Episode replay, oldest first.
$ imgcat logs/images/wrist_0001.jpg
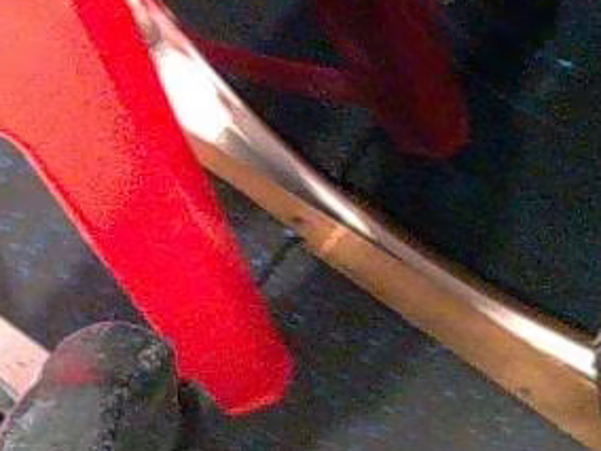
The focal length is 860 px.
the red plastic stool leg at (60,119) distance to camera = 34.8 cm
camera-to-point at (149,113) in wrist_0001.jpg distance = 37.7 cm
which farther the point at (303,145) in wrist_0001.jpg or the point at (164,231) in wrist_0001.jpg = The point at (303,145) in wrist_0001.jpg
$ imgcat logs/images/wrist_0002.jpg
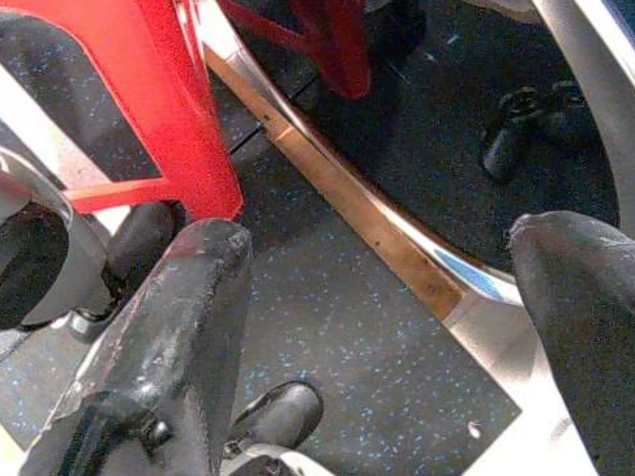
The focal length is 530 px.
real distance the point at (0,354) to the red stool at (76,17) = 53.7 cm
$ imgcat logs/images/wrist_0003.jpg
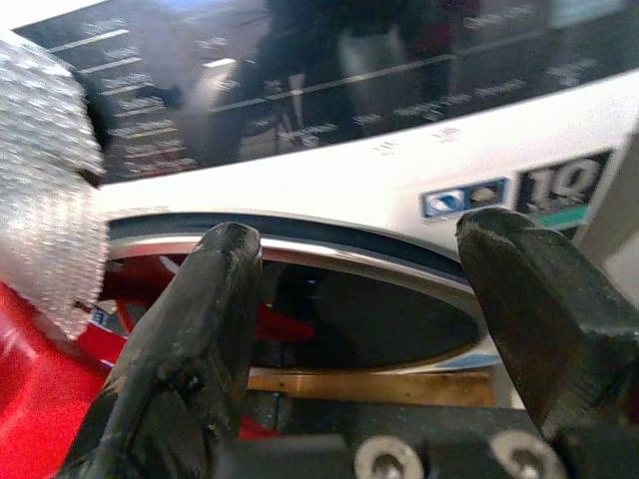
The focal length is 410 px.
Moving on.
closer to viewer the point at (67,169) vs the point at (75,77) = The point at (75,77)
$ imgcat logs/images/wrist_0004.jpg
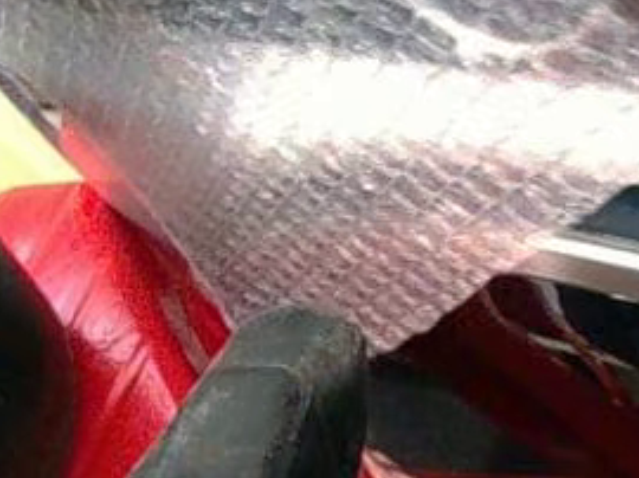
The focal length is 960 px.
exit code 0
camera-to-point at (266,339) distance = 8.4 cm
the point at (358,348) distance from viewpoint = 9.3 cm
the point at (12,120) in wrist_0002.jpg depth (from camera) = 72.6 cm
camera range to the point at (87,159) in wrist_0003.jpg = 21.6 cm
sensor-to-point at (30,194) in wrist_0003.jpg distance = 21.9 cm
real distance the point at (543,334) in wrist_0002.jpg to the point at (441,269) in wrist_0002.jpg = 67.8 cm
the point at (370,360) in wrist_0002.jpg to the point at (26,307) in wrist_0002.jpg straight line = 45.4 cm
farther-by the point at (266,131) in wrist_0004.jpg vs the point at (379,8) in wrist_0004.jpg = 6.8 cm
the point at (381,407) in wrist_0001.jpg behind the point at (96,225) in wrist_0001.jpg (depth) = 25.2 cm
